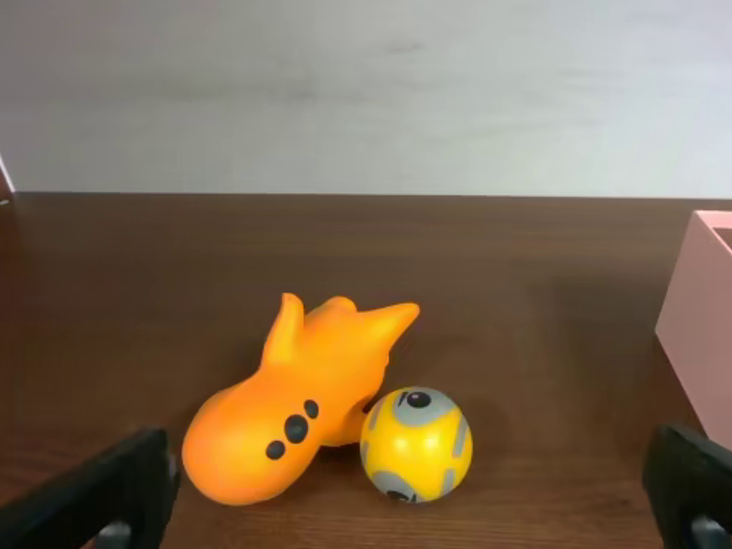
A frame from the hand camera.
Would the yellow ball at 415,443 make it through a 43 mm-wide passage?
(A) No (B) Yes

(A) No

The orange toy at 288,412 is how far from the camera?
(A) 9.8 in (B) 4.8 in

(A) 9.8 in

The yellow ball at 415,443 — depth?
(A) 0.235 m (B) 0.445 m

(A) 0.235 m

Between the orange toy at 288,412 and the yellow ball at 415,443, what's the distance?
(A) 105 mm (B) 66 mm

(B) 66 mm

